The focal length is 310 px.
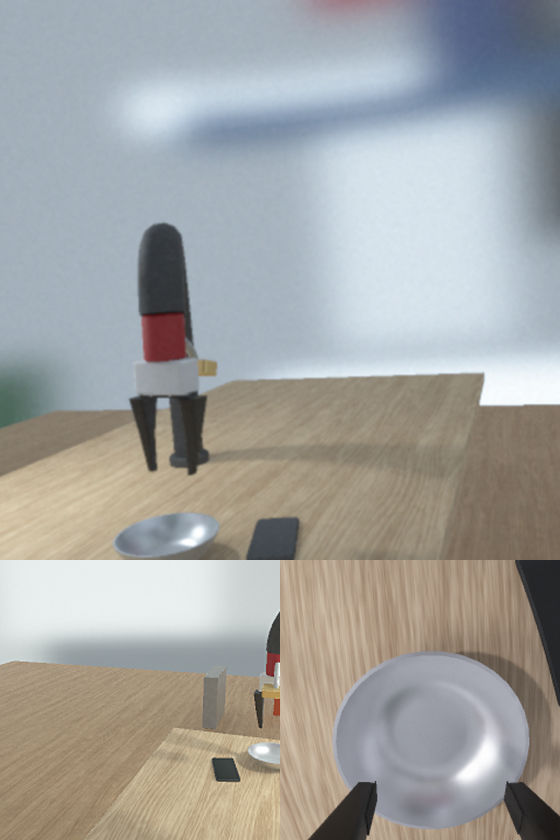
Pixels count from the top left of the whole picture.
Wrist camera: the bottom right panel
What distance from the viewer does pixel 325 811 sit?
0.296 meters

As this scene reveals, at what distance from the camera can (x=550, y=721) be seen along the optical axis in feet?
0.856

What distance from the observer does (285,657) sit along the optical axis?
0.251 m

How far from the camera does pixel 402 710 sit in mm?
257

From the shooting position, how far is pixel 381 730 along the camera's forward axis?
0.261 metres

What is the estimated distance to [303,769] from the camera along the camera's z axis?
0.926ft

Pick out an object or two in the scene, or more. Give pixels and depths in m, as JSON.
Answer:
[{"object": "bowl", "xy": [431, 738], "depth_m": 0.264}]

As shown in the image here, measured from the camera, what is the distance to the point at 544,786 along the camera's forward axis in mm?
281
